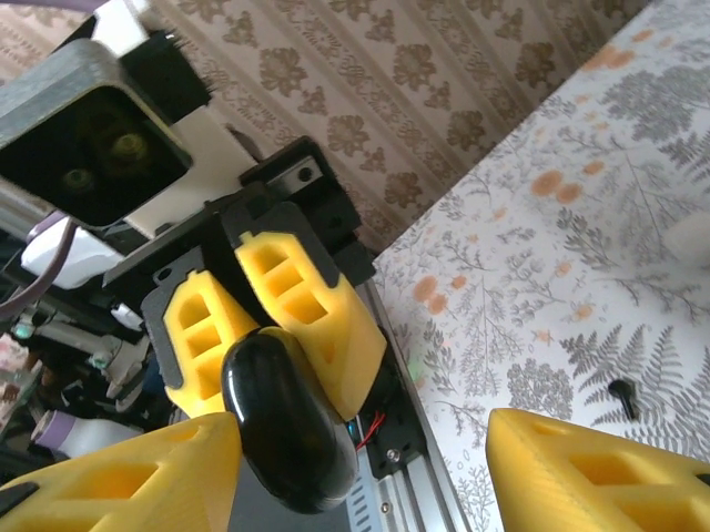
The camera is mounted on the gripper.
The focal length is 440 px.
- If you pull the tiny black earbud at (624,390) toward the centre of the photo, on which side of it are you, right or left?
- left
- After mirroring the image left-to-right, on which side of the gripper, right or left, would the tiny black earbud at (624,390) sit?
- left
